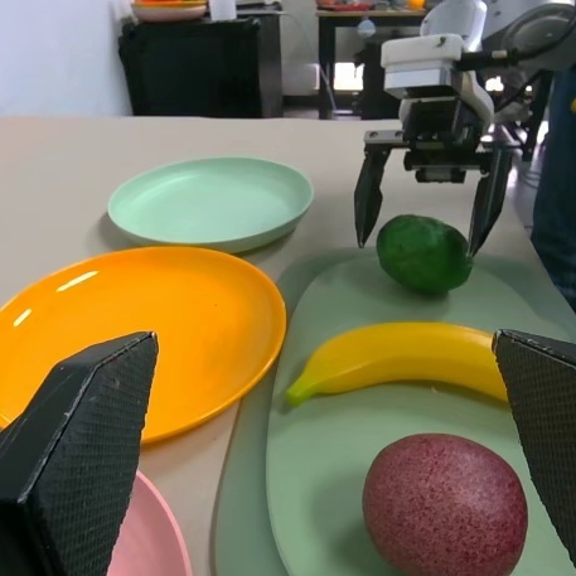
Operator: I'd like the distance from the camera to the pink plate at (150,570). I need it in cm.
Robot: 20.3 centimeters
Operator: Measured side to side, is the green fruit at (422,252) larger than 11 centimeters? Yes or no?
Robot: no
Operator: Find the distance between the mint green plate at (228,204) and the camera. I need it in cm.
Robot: 49.6 centimeters
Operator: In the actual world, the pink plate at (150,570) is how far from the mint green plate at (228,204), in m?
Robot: 0.363 meters
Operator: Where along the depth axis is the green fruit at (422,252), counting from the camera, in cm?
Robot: 34.0 centimeters
